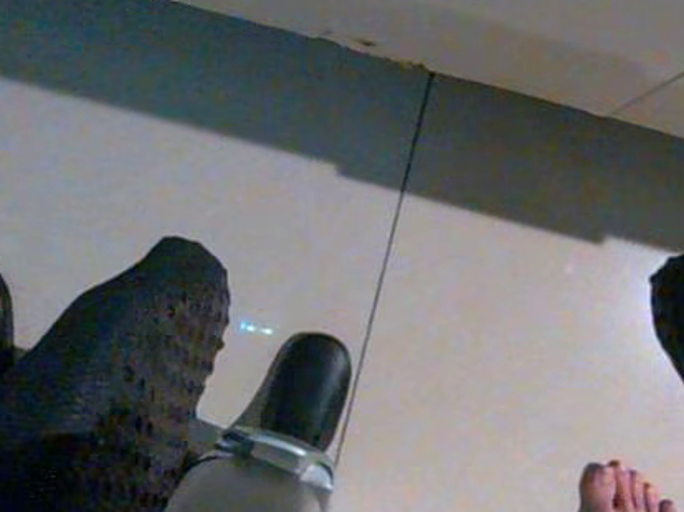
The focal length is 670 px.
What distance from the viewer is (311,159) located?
0.63 meters

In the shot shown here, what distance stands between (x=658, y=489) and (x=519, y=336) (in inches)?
7.78

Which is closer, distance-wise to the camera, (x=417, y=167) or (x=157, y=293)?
(x=157, y=293)

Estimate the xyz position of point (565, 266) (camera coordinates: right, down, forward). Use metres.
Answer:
(0.217, 0.010, 0.630)

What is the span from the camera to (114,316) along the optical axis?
0.255 ft

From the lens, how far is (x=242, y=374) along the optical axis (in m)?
0.63

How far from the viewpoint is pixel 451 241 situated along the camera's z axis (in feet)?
2.07

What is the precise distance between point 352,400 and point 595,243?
0.28m

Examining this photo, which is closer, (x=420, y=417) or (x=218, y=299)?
(x=218, y=299)

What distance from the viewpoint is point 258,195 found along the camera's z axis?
2.069ft

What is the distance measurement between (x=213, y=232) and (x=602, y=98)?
365mm

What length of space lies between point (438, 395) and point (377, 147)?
242 mm

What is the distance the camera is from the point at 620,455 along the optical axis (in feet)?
2.05

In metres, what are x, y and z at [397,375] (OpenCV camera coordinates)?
(0.053, 0.112, 0.630)

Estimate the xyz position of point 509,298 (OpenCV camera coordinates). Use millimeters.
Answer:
(161, 40, 631)

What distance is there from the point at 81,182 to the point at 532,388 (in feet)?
1.51

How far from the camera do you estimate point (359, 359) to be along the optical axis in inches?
24.83

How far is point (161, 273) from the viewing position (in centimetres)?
8.8

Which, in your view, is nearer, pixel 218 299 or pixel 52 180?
pixel 218 299

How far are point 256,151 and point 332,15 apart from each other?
16.5 centimetres

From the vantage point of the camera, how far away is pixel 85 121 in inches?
24.63
